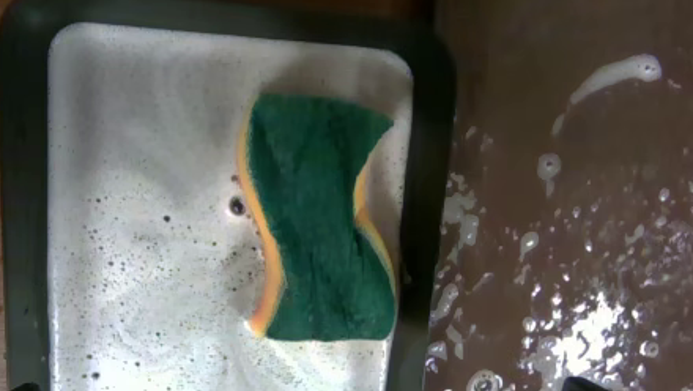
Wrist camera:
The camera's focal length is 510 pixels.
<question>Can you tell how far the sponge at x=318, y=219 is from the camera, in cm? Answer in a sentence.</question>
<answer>It's 23.7 centimeters away.</answer>
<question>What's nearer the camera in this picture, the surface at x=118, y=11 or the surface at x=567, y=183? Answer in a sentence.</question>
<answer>The surface at x=118, y=11 sits closer.</answer>
